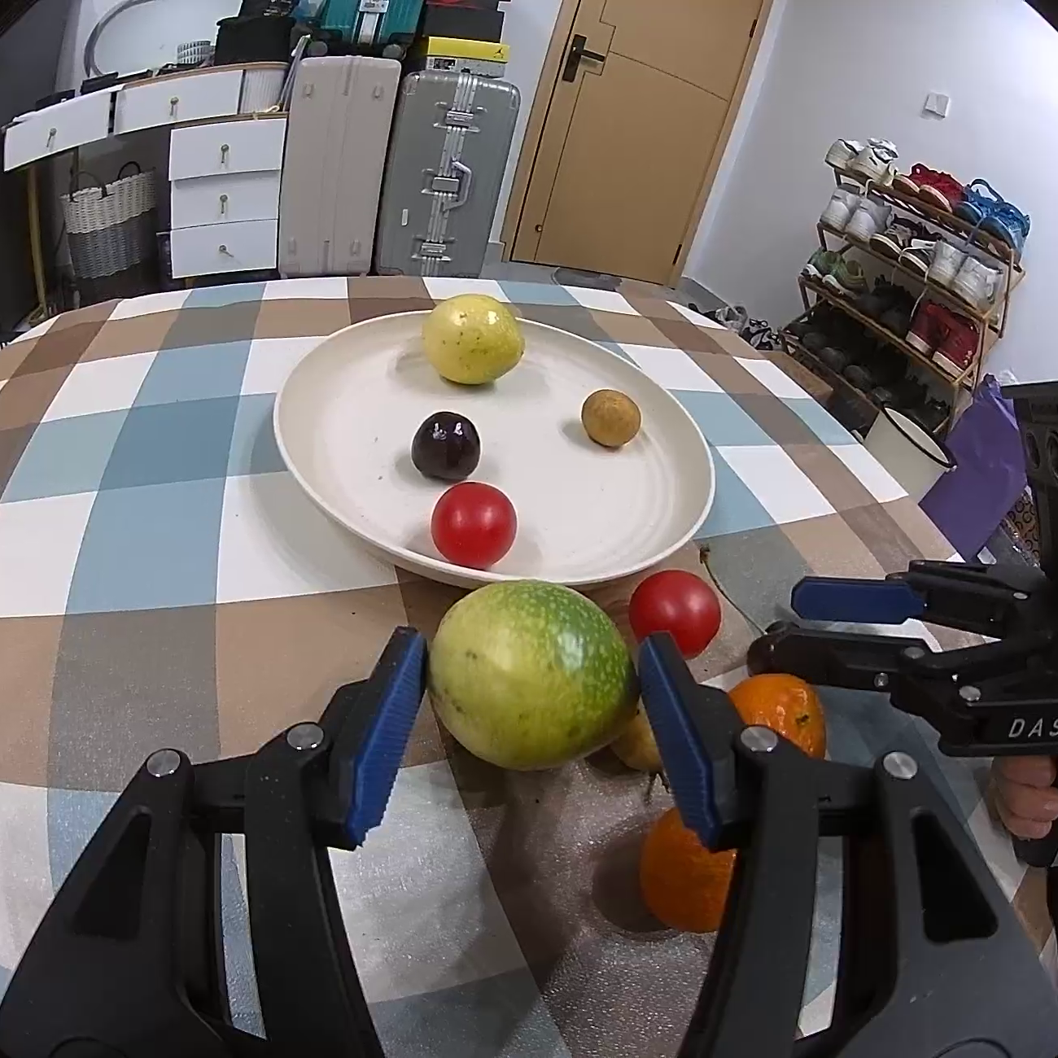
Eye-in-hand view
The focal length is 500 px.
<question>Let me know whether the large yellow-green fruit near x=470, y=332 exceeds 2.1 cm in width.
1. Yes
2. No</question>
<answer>1.</answer>
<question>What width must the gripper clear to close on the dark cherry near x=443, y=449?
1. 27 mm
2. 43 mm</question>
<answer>1.</answer>
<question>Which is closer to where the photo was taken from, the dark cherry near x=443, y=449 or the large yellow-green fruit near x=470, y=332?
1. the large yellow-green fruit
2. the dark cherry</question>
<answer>2.</answer>
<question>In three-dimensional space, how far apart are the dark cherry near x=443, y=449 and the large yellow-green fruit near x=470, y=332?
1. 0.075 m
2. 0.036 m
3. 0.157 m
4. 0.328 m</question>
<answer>1.</answer>
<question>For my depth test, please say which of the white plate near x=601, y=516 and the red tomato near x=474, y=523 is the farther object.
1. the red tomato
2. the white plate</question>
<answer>2.</answer>
